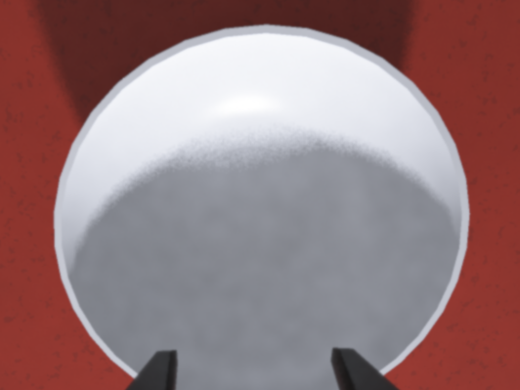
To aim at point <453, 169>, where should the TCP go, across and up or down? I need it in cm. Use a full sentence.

Centering the claw on point <453, 169> means moving it 8.6 centimeters right and 2.5 centimeters up.

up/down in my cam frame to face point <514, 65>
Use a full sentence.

In the gripper's camera frame, the direction toward point <514, 65> is up.

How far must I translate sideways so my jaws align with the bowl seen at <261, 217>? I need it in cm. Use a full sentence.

The lateral shift required before the jaws line up with the bowl seen at <261, 217> is 1.5 centimeters right.

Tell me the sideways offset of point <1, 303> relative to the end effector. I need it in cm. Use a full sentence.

The lateral shift required before the jaws line up with point <1, 303> is 13.5 centimeters left.

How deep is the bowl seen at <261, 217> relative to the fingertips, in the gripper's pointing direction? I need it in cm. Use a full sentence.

The fingertips would draw level with the bowl seen at <261, 217> after a forward move of 12.1 centimeters.

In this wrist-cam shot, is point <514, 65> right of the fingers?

Yes

